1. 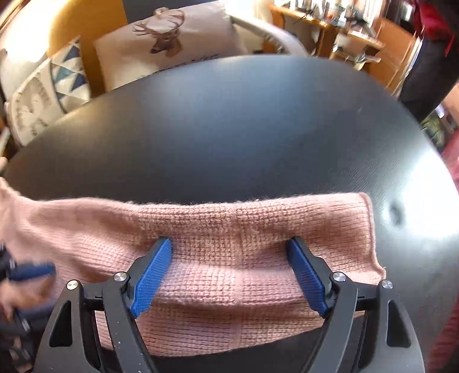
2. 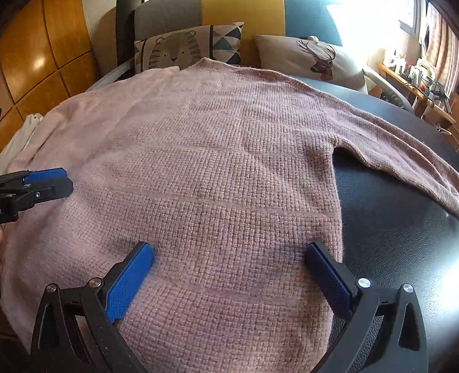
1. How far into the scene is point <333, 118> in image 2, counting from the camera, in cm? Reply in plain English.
20.5 cm, roughly.
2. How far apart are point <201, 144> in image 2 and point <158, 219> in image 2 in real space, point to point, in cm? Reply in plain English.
Roughly 8.5 cm.
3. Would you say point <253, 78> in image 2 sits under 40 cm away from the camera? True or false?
True
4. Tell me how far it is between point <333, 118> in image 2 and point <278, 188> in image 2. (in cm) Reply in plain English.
15.0 cm or so.
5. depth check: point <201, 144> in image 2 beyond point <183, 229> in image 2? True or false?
True
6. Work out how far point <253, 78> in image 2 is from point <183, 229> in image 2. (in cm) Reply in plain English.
Just about 27.1 cm.
